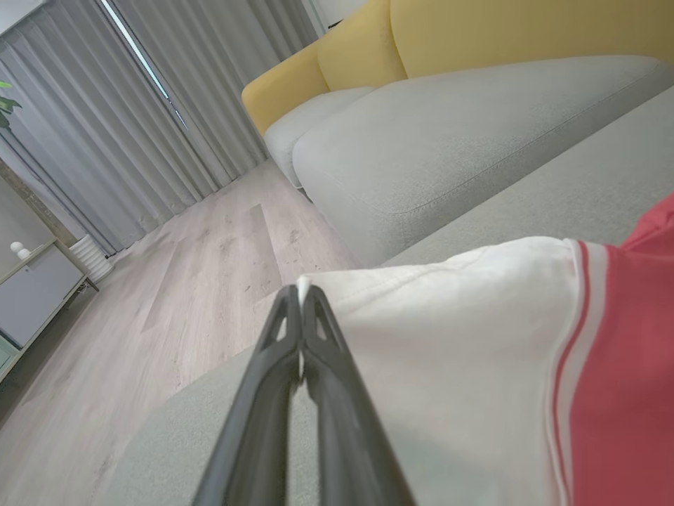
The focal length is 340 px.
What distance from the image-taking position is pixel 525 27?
2.802ft

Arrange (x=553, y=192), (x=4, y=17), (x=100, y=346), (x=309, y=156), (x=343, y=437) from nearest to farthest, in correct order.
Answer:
(x=343, y=437) → (x=553, y=192) → (x=309, y=156) → (x=100, y=346) → (x=4, y=17)

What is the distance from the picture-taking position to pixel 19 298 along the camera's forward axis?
1.723m

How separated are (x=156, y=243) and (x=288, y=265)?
1.993 m

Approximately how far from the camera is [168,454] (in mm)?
297

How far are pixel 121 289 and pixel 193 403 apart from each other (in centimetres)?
228.8

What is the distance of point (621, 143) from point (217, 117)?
3.393 metres

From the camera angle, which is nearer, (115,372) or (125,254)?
(115,372)

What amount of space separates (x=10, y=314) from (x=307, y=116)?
6.316ft

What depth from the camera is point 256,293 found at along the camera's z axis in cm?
127.0

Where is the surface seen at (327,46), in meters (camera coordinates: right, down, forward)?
(-0.060, -1.255, 2.115)

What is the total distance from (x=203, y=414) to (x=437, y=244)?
0.978 feet

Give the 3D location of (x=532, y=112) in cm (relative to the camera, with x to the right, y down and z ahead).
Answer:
(31.1, -22.4, 58.2)

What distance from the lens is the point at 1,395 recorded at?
162.9cm

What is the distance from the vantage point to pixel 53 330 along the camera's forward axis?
2155mm

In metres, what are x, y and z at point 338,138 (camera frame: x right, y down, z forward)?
(0.003, -0.331, 1.016)

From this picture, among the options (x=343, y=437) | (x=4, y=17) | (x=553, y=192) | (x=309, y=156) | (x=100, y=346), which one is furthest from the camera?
(x=4, y=17)

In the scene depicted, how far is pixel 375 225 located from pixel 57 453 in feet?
4.230

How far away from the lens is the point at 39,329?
1.749 m

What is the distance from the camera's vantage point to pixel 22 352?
1.579 metres

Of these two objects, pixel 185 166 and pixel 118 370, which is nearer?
pixel 118 370

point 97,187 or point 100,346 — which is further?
point 97,187

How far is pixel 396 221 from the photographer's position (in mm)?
564
